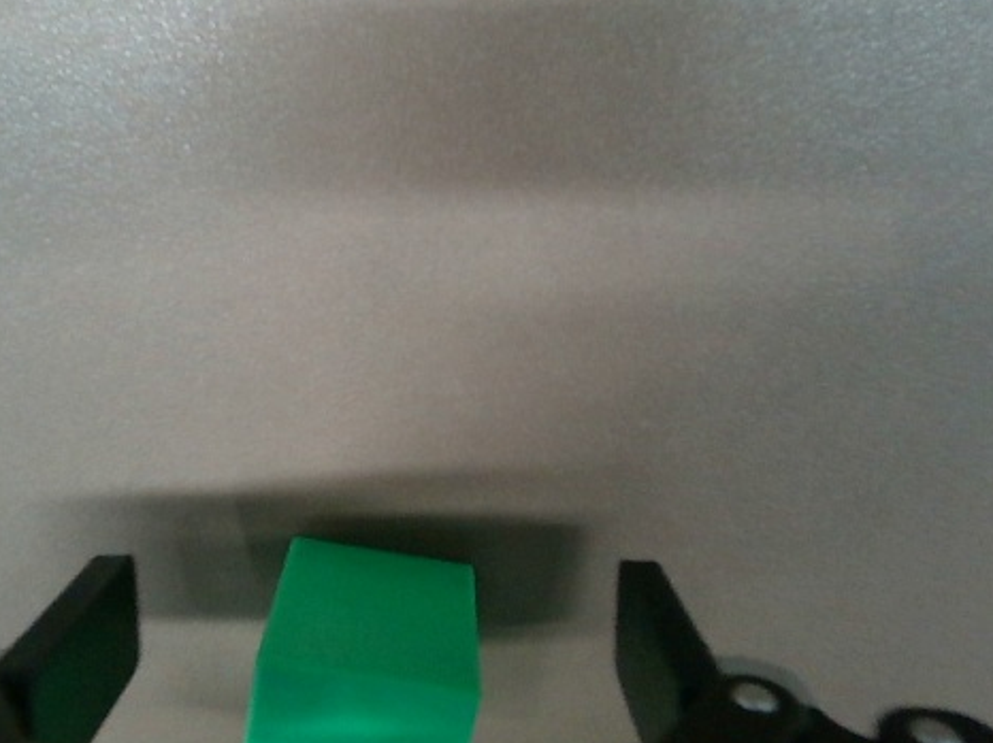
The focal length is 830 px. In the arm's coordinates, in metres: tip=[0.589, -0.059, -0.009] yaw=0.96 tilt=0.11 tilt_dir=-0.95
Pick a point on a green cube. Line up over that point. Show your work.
Green cube: at (365, 671)
Spot straight below the gripper: (378, 612)
Error right in the picture: about 0.002 m
Error up in the picture: about 0.013 m, ignoring height (the point only appears below the landing spot because of the viewpoint)
Picture right, in the arm's axes = (cos(yaw), sin(yaw)) = (cos(0.96), sin(0.96)) = (0.574, 0.819)
Picture up, in the arm's axes = (-sin(yaw), cos(yaw)) = (-0.819, 0.574)
Move = error right * picture right + error up * picture up = 0.002 * (0.574, 0.819) + 0.013 * (-0.819, 0.574) = (-0.009, 0.009) m
New position = tip + move = (0.589, -0.059) + (-0.009, 0.009) = (0.580, -0.050) m
Length of the move = sqrt((-0.009)^2 + 0.009^2) = 0.013 m
Lined up already (within 0.02 m)? 0.013 < 0.02, so yes
